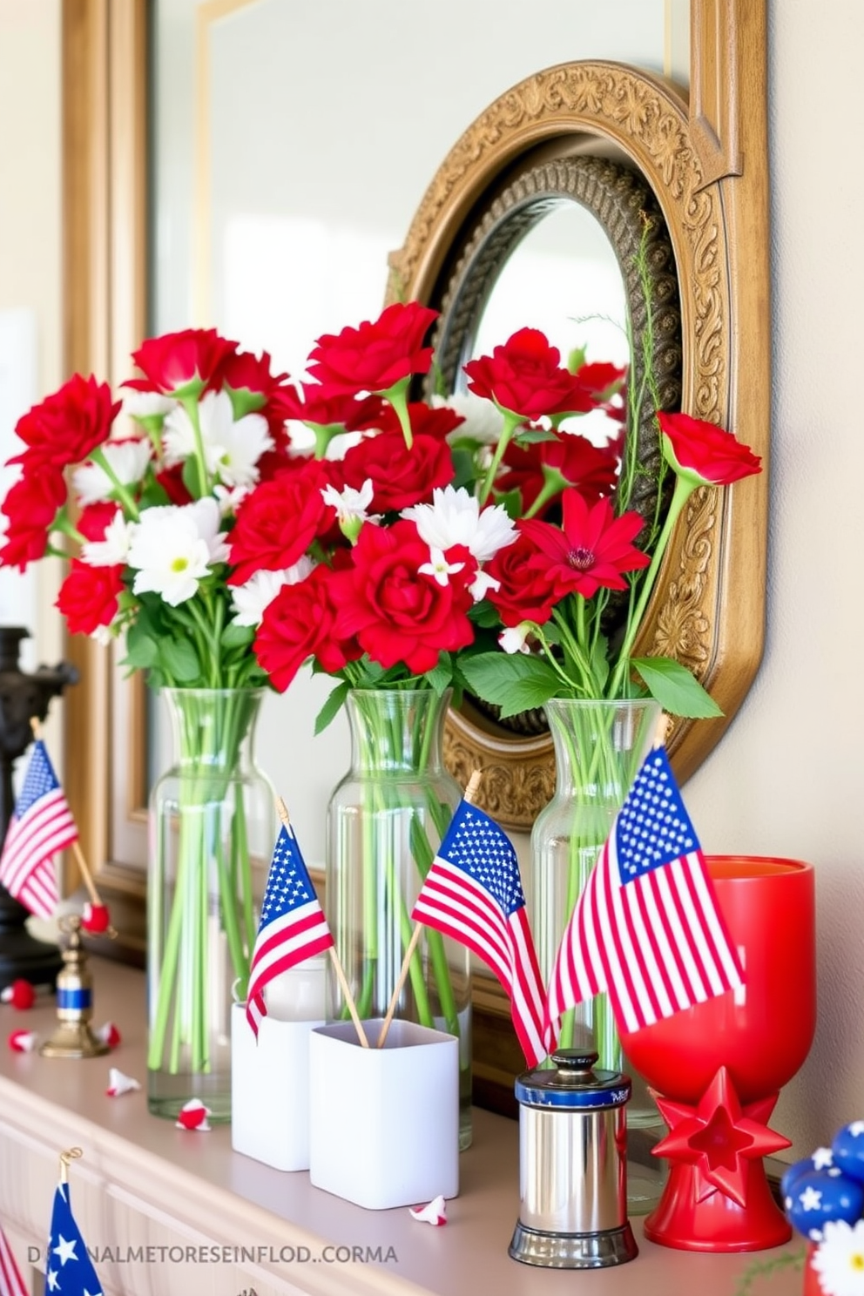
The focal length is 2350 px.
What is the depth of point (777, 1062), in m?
1.095
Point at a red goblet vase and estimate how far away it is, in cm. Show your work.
Position in the image: (733, 1062)
Edge pixels: (698, 1248), (772, 860)
Apparent span = √((772 - 698)² + (1248 - 860)²) = 395 px
Actual span ≈ 18.4 cm
Depth = focal length · actual span / apparent span = 2350 · 18.4 / 395 = 109.5 cm
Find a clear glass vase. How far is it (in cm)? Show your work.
Position in the image: (565, 874)
Edge pixels: (577, 703), (631, 1212)
Apparent span = √((631 - 577)² + (1212 - 703)²) = 512 px
Actual span ≈ 25.3 cm
Depth = focal length · actual span / apparent span = 2350 · 25.3 / 512 = 116.1 cm
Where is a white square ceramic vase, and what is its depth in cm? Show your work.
Position in the image: (383, 1115)
Edge pixels: (374, 1020), (393, 1205)
Apparent span = √((393 - 374)² + (1205 - 1020)²) = 186 px
Actual span ≈ 9.1 cm
Depth = focal length · actual span / apparent span = 2350 · 9.1 / 186 = 115.0 cm
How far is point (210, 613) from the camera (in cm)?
135.7
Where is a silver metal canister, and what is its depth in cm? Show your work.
Position in the image: (571, 1165)
Edge pixels: (571, 1049), (574, 1266)
Apparent span = √((574 - 571)² + (1266 - 1049)²) = 217 px
Actual span ≈ 10.0 cm
Depth = focal length · actual span / apparent span = 2350 · 10.0 / 217 = 108.3 cm
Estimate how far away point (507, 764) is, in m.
1.347
